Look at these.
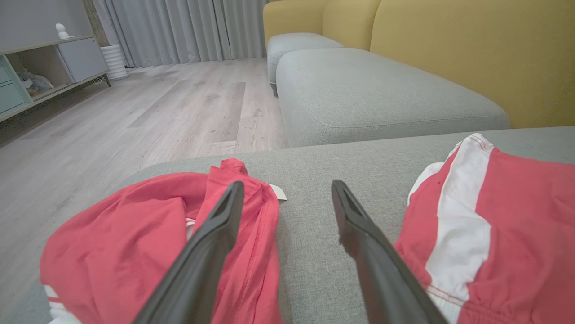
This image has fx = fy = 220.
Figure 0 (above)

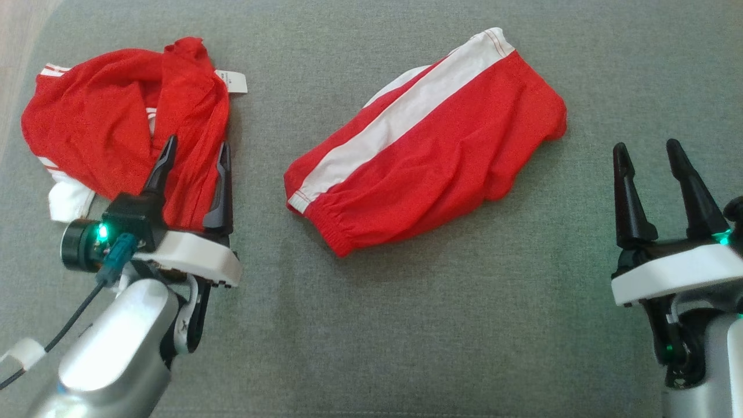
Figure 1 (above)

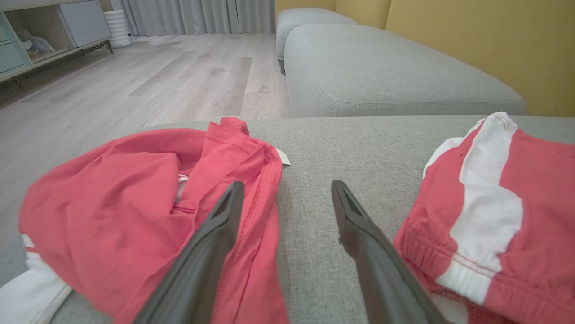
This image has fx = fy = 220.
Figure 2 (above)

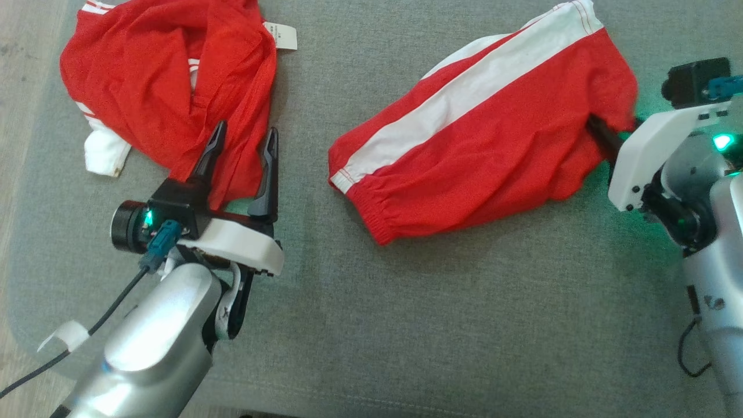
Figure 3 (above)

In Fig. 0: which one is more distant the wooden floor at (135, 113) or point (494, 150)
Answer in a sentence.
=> Checking the wooden floor at (135, 113) against point (494, 150), the farther from the camera turns out to be the wooden floor at (135, 113).
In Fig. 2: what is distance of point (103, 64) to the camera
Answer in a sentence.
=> Point (103, 64) is at a depth of 193.1 cm.
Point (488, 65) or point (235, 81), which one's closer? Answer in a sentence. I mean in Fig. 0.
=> Measured from the camera, the closer of point (235, 81) and point (488, 65) is point (488, 65).
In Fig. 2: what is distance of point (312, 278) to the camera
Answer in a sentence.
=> From the look of it, point (312, 278) is 14.5 cm from the camera.
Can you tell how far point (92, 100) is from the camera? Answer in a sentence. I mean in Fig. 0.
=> Point (92, 100) lies at roughly 196.2 cm from the camera.
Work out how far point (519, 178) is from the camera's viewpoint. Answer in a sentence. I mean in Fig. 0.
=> Measured from the camera, point (519, 178) is 22.7 cm away.
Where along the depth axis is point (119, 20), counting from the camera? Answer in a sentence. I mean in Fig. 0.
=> From the look of it, point (119, 20) is 284.5 cm from the camera.
